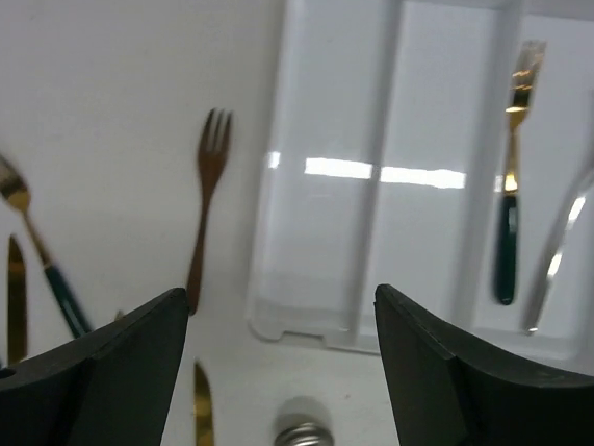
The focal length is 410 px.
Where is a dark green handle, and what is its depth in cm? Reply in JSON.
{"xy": [509, 222], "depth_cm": 30.9}
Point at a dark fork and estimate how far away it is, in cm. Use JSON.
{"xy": [215, 137], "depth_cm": 31.8}
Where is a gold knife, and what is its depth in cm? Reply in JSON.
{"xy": [202, 389], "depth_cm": 33.9}
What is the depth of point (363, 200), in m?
0.316
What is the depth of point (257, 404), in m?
0.339
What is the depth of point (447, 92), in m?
0.307
